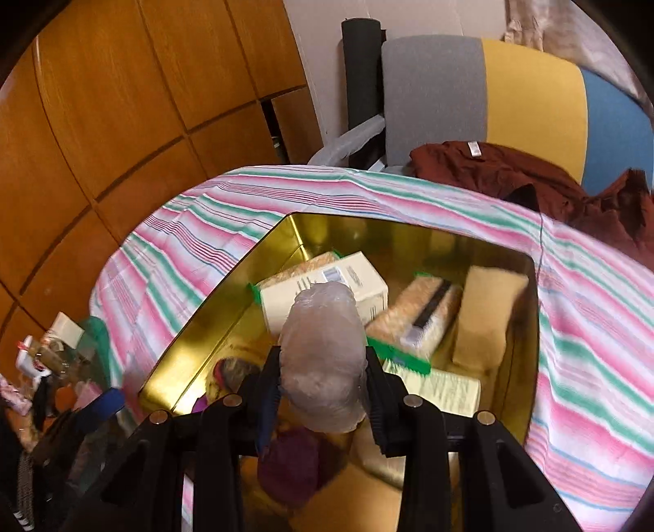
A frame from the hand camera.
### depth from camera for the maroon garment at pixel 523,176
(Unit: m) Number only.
0.475

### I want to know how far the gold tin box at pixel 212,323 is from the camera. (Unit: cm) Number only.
23.9

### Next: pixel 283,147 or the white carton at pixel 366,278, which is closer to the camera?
white carton at pixel 366,278

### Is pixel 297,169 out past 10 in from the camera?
Yes.

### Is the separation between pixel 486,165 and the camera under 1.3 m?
Yes.

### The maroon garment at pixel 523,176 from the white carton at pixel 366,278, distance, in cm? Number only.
66.2

